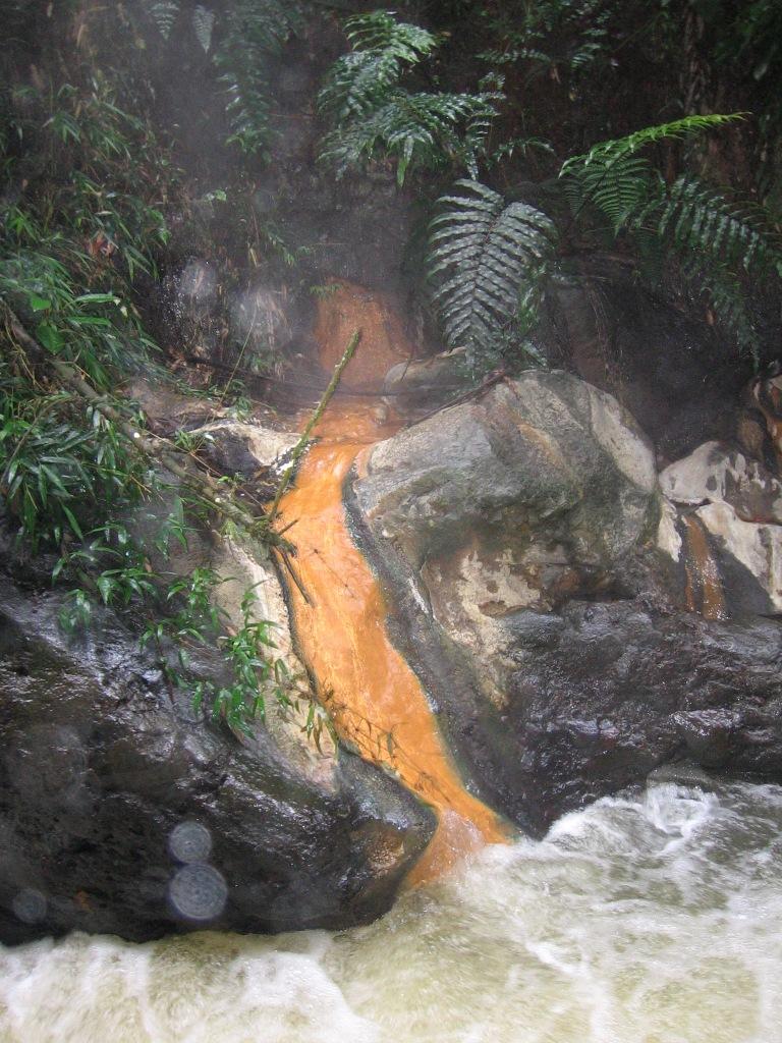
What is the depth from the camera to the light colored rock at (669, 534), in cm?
381.6
